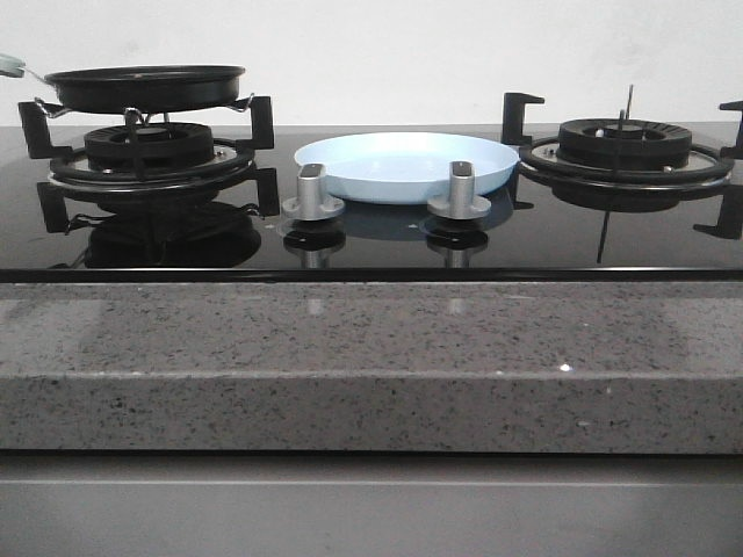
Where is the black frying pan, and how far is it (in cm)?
(122, 88), 43.8 cm
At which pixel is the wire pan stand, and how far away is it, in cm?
(245, 106), 53.3 cm
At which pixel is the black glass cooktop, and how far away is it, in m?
(535, 230), 0.835 m
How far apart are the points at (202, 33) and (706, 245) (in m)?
0.772
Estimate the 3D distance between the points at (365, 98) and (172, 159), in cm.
35.9
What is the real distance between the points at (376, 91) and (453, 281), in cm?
52.6
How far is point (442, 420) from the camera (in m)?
0.242
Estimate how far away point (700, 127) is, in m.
0.780
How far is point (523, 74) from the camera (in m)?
0.761
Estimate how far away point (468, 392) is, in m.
0.236
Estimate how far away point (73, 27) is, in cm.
75.6
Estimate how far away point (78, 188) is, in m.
0.464
